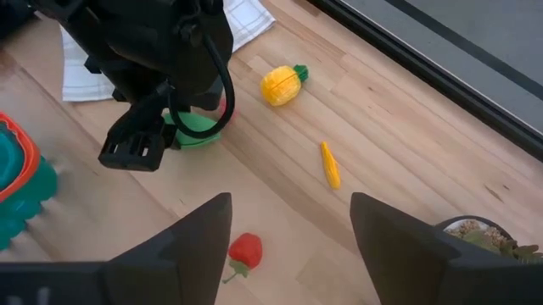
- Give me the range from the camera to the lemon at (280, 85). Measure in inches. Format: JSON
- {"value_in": 14}
